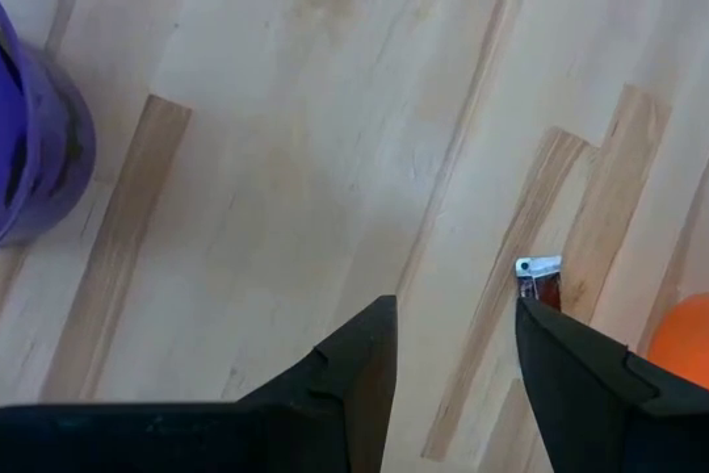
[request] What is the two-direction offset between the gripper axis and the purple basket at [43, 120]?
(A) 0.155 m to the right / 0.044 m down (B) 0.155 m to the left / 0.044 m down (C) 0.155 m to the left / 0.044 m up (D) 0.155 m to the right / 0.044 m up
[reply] C
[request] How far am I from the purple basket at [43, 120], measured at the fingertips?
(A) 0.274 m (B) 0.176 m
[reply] B
